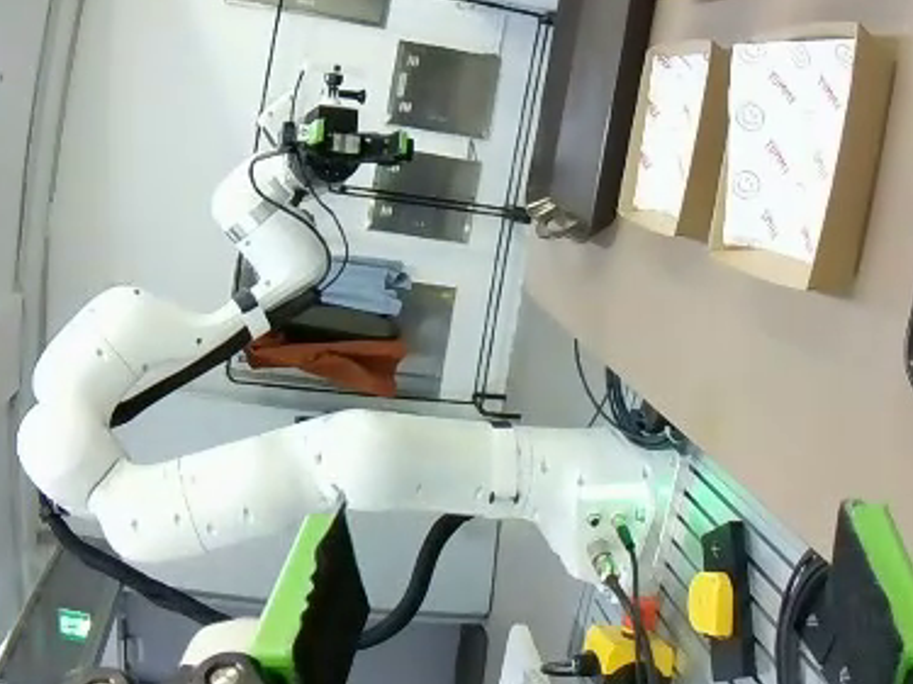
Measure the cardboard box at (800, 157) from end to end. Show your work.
Actual span: about 14.9 cm
Opposite edges: (786, 284), (816, 28)
Span in pixels = sqrt((816 - 786)^2 + (284 - 28)^2) = 258 px
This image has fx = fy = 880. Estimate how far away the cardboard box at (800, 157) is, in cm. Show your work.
Distance from the camera = focal length * actual span / span in pixels = 880 * 14.9 / 258 = 50.8 cm
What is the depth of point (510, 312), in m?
4.487
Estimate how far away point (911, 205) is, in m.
0.419
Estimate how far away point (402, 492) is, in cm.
92.9
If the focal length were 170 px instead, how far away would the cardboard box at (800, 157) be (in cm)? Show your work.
Distance from the camera = focal length * actual span / span in pixels = 170 * 14.9 / 258 = 9.8 cm
